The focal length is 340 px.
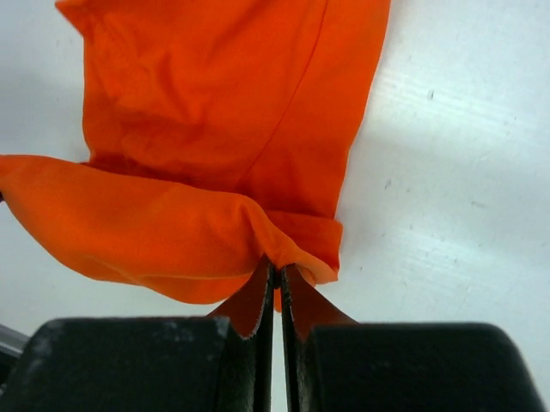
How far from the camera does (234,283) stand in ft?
0.611

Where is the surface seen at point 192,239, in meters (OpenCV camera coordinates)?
(-0.039, 0.012, 0.150)

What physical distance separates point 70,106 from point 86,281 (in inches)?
6.32

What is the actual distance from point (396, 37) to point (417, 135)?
0.064 m

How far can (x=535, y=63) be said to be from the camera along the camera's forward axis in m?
0.203

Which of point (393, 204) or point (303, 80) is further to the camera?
point (393, 204)

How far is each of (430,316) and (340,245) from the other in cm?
8.8

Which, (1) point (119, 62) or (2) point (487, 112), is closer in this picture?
(2) point (487, 112)

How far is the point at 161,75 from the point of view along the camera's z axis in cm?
23.8

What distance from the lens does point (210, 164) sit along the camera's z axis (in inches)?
9.58

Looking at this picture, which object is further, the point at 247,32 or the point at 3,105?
the point at 3,105

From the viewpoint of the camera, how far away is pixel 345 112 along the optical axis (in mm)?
225

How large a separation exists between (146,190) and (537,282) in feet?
0.872

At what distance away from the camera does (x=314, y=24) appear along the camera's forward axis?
20.9cm

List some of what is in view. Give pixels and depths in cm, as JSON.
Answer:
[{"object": "cloth", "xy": [231, 129], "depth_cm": 23.7}]

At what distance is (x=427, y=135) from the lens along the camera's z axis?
226 millimetres

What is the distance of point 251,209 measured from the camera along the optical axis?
145mm

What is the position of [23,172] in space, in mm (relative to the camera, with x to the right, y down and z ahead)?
(-141, -21, 183)
